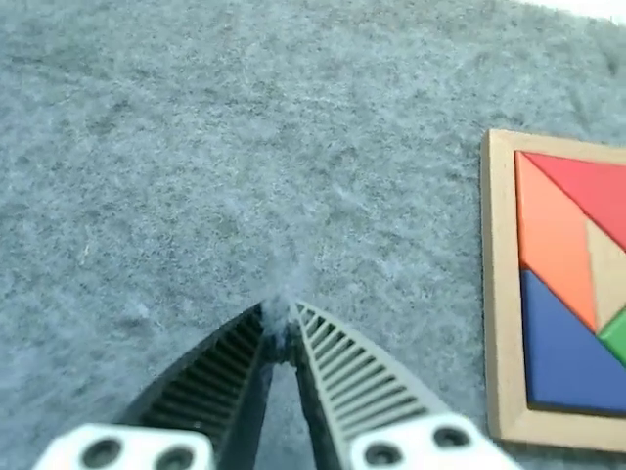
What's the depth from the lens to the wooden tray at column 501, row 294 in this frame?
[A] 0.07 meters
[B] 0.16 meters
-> [B] 0.16 meters
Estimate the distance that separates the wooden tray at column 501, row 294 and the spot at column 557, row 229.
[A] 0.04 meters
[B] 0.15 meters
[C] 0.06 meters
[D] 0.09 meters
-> [A] 0.04 meters
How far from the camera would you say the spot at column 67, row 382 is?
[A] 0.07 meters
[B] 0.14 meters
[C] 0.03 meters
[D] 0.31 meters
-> [B] 0.14 meters
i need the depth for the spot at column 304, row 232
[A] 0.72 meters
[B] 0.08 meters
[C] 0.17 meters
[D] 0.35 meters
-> [C] 0.17 meters
